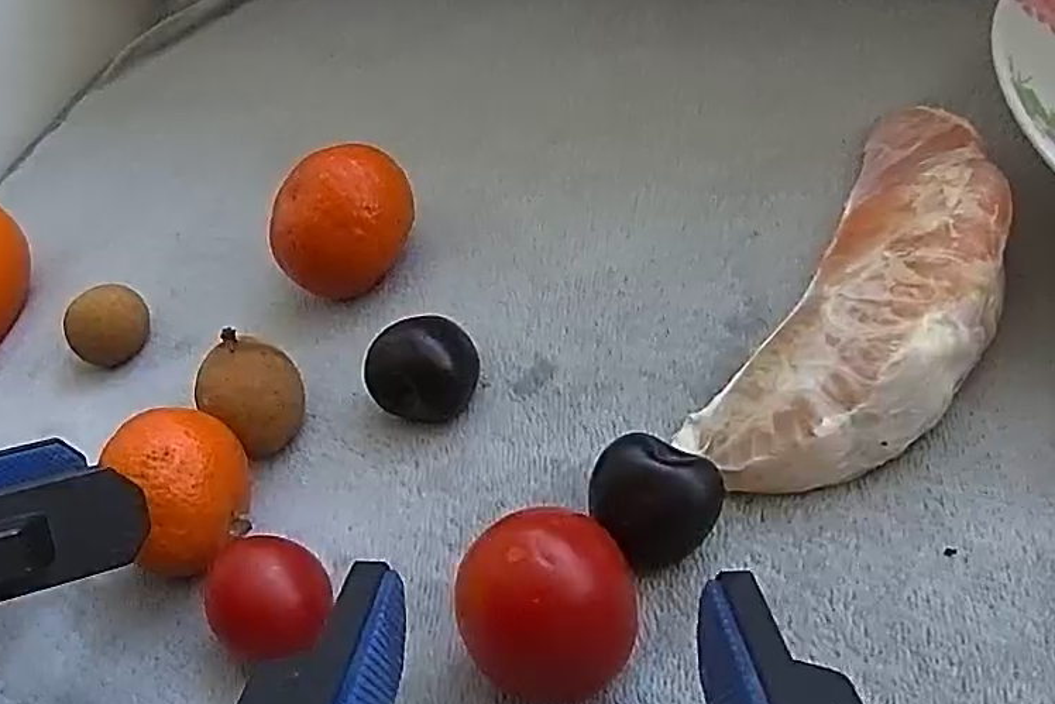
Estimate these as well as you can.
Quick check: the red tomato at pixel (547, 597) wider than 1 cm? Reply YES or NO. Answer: YES
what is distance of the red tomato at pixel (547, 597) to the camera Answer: 126 mm
